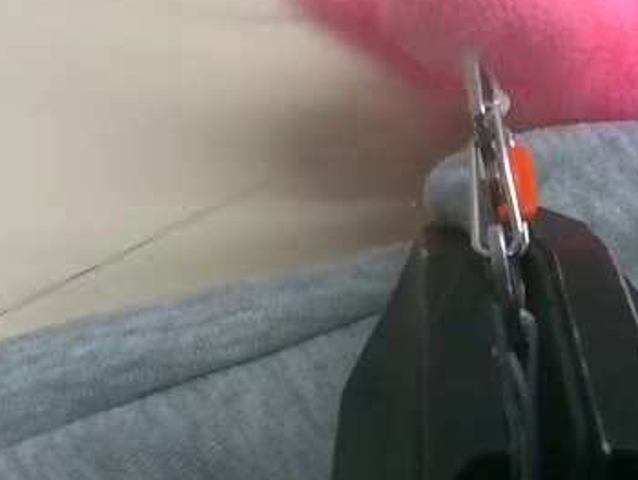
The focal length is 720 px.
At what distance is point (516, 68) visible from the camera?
0.100 metres

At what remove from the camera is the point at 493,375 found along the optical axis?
0.203 ft

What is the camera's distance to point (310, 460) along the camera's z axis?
8.9 centimetres

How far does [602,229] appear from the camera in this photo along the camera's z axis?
0.092 meters

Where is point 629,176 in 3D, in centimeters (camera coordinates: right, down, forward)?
(4.3, -0.9, 9.4)

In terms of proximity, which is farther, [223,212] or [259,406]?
[223,212]

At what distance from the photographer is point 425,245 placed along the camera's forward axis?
0.261ft

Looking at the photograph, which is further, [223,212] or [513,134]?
[223,212]

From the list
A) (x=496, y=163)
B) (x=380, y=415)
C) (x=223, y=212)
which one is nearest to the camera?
(x=380, y=415)

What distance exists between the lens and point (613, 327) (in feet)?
0.213

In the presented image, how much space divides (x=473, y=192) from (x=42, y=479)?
2.54 inches

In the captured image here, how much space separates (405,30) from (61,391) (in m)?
0.069

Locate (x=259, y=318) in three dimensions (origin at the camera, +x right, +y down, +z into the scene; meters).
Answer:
(-0.008, 0.011, 0.102)

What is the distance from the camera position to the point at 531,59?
0.323 ft

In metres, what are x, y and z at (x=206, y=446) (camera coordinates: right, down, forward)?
(-0.013, 0.025, 0.092)

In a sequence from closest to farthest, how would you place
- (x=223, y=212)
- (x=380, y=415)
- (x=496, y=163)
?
(x=380, y=415) → (x=496, y=163) → (x=223, y=212)

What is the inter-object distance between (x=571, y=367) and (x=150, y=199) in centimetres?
12.8

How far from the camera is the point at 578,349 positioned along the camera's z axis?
0.063 meters

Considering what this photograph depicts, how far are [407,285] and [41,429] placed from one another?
0.181 ft

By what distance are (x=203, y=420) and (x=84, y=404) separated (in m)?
0.018

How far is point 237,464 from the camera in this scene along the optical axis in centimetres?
9.1

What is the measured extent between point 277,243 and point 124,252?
3.4 cm
